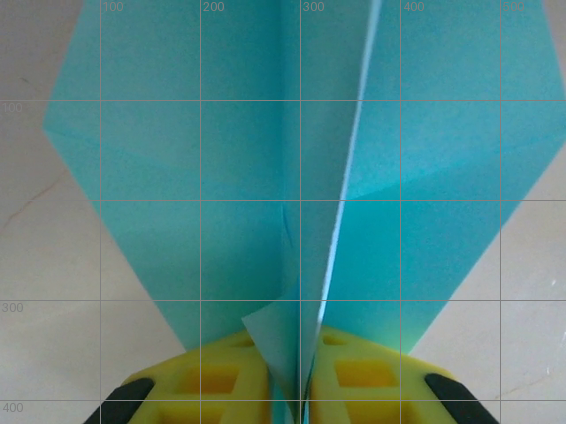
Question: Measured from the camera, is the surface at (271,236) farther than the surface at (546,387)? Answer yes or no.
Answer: no

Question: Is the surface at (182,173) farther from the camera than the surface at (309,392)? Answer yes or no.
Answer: yes

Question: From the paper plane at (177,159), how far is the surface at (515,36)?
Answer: about 90 mm

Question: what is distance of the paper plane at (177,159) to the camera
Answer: about 86 mm

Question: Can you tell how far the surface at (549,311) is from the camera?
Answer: about 108 mm

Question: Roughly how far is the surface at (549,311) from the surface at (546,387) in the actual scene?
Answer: about 28 mm

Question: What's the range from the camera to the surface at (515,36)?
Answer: about 87 mm

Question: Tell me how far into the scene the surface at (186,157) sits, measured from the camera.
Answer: about 86 mm

